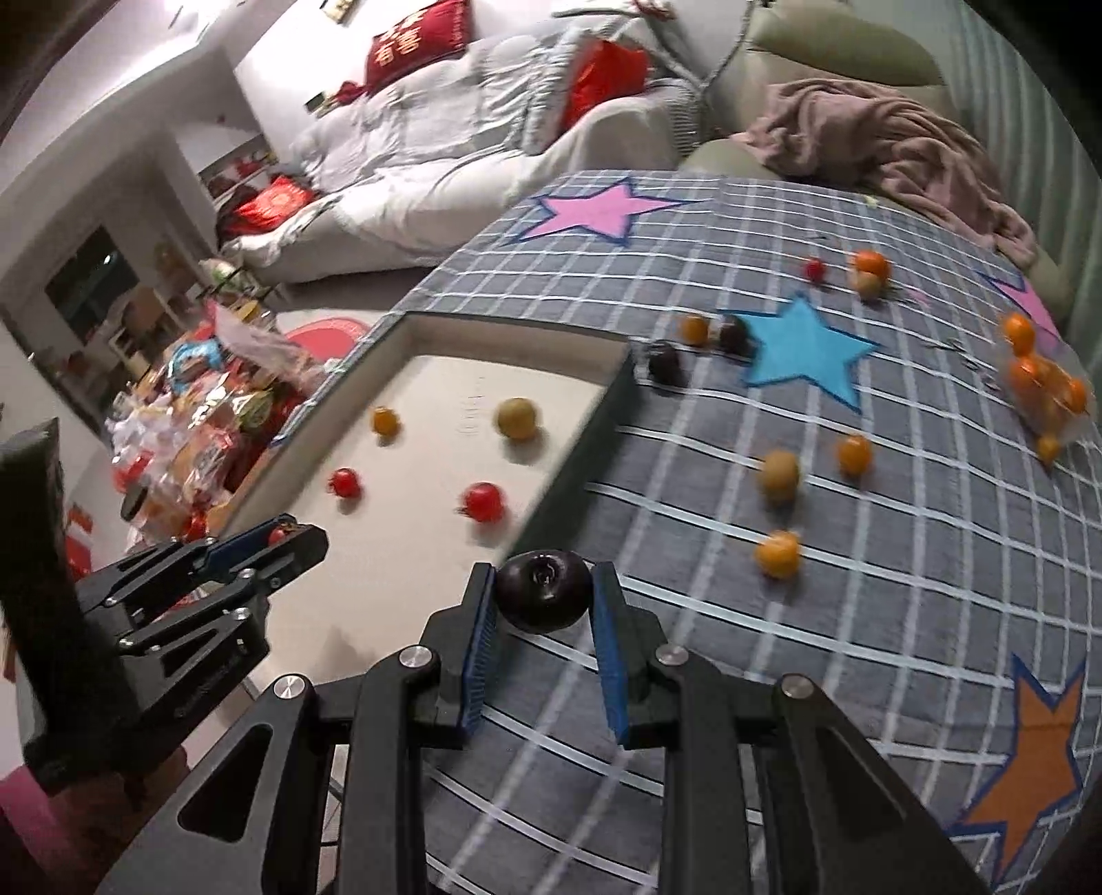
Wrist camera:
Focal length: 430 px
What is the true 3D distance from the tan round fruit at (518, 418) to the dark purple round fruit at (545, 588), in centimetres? 14.7 centimetres
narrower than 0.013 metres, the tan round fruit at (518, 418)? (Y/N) N
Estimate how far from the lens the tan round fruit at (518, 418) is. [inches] 9.5 inches
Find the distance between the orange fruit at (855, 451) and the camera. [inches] 7.1 inches
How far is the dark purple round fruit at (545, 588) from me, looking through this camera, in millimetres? 109 millimetres
